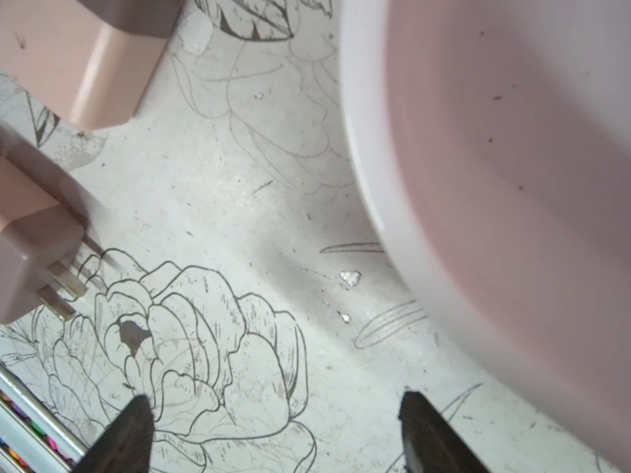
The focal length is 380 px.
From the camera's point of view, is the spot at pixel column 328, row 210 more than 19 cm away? No
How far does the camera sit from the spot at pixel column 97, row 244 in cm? I'd estimate 14.6 cm.
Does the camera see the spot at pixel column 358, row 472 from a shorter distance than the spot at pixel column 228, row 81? No
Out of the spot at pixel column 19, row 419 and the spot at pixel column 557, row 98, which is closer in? The spot at pixel column 557, row 98 is closest.
